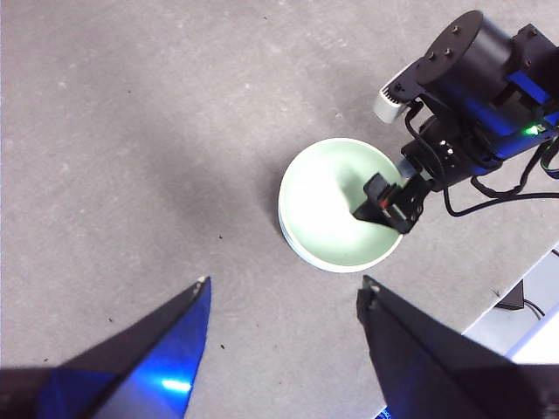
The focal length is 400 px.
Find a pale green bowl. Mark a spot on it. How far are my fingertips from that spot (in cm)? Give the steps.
Where the fingertips would meet: pixel (285, 290), depth ≈ 13.3 cm
Pale green bowl: pixel (320, 191), depth ≈ 46.7 cm
Forward = object depth - fingertip depth = 46.7 - 13.3 = 33.4 cm
Right of the fingertips ≈ 4.2 cm
Down from the fingertips ≈ -4.9 cm
Straight-line distance = √(forward² + right² + down²) = √(33.4² + 4.2² + (-4.9)²) = 34.0 cm
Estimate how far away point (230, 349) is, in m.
0.43
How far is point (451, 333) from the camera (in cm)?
9.1
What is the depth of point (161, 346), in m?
0.09
